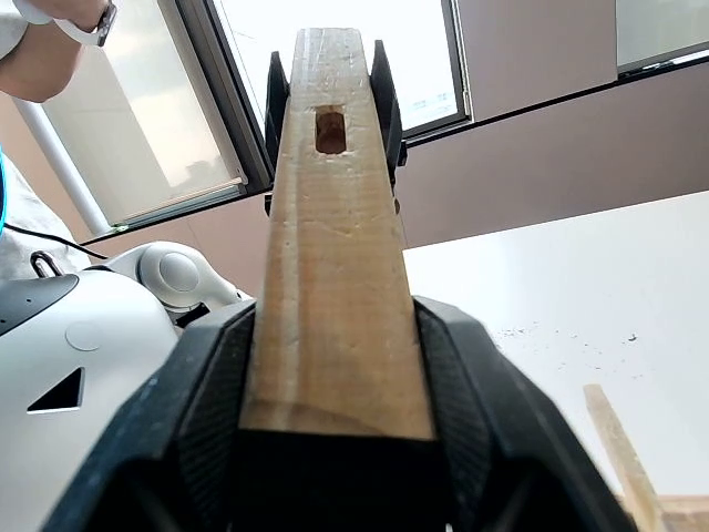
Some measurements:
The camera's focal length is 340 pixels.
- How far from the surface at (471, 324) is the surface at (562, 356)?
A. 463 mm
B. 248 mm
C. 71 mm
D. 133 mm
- A.
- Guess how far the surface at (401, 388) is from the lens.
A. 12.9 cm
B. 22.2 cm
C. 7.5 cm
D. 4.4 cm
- C.
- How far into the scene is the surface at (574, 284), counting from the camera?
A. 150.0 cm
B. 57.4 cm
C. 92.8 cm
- B.
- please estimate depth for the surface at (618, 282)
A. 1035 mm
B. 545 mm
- B.
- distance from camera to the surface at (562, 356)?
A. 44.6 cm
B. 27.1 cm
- A.
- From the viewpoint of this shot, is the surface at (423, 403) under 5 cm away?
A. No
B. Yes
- A.
